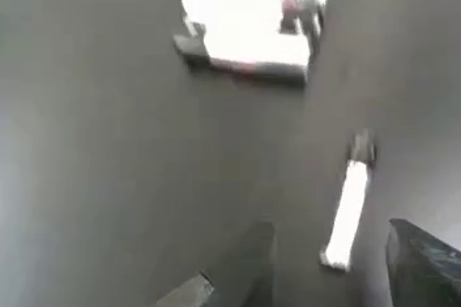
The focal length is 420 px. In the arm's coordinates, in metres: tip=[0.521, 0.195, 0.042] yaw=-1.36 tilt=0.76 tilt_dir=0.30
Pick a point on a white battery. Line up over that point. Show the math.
White battery: at (346, 217)
Where the gripper would land: (325, 260)
Gap right in the picture ≈ 0.007 m
Gap up in the picture ≈ 0.014 m
Picture right, in the arm's axes = (cos(yaw), sin(yaw)) = (cos(-1.36), sin(-1.36)) = (0.209, -0.978)
Picture up, in the arm's axes = (-sin(yaw), cos(yaw)) = (0.978, 0.209)
Move = gap right · picture right + gap up · picture up = 0.007 · (0.209, -0.978) + 0.014 · (0.978, 0.209) = (0.015, -0.004) m
Target = tip + move = (0.521, 0.195) + (0.015, -0.004) = (0.536, 0.191) m
Distance to move = √(0.015² + (-0.004)²) = 0.016 m
Lined up before moving (within 0.02 m)? 0.016 < 0.02, so yes
